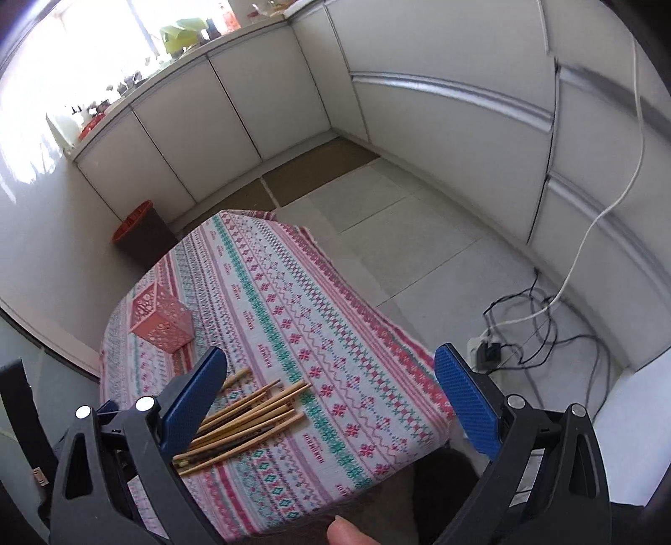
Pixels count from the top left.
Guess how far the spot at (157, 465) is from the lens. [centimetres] ~3.9 cm
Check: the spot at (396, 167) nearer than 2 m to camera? Yep
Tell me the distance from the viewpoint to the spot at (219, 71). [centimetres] ~77.5 cm
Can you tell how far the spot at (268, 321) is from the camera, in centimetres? ~36.7 cm
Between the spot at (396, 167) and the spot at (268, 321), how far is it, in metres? ~0.844 m
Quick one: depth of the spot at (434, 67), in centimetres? ~39.8 cm
